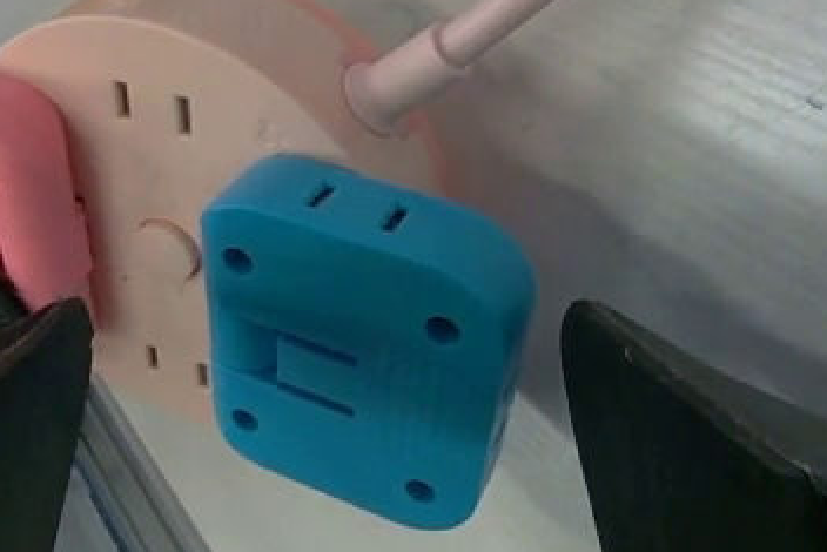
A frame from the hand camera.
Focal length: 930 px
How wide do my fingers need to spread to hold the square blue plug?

5.2 cm

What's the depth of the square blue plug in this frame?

14.3 cm

